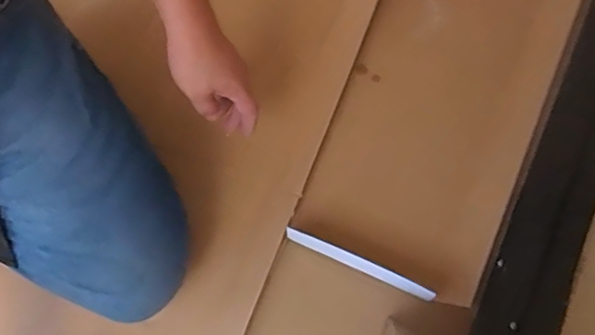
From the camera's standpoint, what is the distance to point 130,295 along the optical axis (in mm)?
564

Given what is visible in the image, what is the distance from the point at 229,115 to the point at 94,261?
0.705 feet

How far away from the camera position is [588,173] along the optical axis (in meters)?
1.07

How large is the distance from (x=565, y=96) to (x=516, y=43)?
282mm

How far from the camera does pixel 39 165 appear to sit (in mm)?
487

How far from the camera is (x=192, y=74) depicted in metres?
0.54

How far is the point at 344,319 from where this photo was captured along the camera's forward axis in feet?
2.10

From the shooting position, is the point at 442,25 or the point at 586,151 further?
the point at 586,151

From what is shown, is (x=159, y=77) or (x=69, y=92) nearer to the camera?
(x=69, y=92)

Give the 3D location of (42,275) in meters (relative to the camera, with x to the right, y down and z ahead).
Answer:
(-0.257, 0.109, 0.548)

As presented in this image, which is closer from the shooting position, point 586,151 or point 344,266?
point 344,266

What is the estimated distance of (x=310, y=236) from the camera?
635mm

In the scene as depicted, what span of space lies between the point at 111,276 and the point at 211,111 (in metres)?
0.20

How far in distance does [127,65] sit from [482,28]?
611mm

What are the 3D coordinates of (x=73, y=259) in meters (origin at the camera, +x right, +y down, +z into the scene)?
(-0.219, 0.090, 0.528)

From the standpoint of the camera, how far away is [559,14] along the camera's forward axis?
0.84m

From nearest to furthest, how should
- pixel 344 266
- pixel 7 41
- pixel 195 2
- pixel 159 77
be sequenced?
pixel 7 41 < pixel 195 2 < pixel 344 266 < pixel 159 77

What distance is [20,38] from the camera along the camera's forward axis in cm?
47.1

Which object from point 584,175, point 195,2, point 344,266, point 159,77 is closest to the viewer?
point 195,2

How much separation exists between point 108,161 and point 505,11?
0.71 meters

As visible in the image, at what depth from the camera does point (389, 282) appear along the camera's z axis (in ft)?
2.12

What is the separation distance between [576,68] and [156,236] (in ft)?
2.99

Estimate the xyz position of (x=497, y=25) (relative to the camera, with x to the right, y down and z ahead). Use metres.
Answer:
(0.353, -0.251, 0.899)
